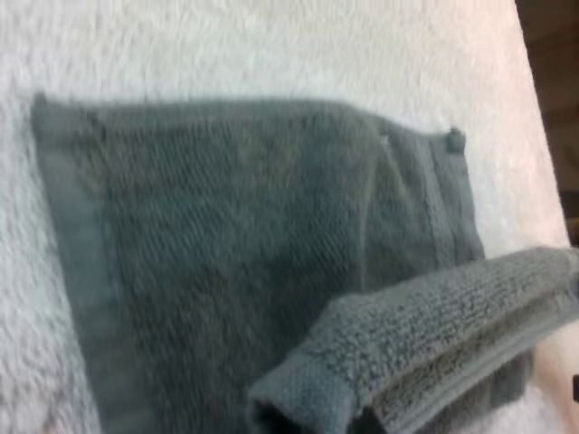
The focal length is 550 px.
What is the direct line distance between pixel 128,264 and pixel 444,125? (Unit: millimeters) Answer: It's about 216 millimeters.
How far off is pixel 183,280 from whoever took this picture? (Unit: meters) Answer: 0.136 meters, roughly.
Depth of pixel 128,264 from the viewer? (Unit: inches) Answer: It's 4.9 inches away.
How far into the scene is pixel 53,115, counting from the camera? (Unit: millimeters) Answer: That's 115 millimeters.
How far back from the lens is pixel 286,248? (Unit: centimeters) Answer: Close to 17.0 centimeters.
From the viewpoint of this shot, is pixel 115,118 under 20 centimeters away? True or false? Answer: true
